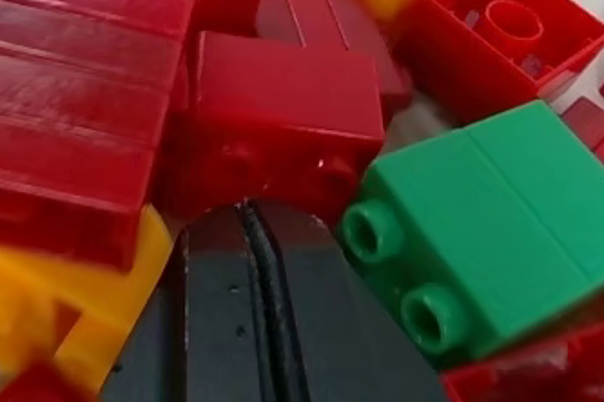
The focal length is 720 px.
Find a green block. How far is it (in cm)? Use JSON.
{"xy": [508, 220], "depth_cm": 10.4}
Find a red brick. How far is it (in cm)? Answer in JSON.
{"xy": [276, 120], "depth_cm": 10.9}
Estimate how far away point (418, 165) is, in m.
0.108
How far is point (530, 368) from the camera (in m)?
0.096
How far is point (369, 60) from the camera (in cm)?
12.1
